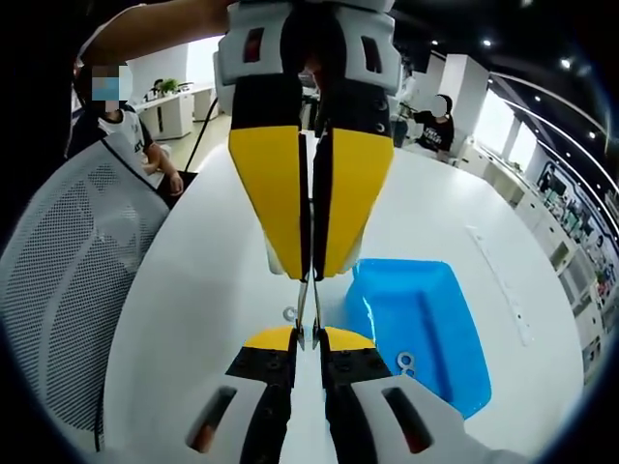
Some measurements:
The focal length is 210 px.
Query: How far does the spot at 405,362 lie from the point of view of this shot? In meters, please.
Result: 0.159 meters
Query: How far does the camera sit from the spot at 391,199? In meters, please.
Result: 0.375 meters
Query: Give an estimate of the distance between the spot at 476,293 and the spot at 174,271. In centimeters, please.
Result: 41.7 centimeters
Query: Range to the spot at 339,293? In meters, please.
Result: 0.214 meters
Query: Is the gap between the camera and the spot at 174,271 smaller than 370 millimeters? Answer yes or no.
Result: Yes
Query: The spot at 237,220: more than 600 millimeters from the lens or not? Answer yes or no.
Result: No
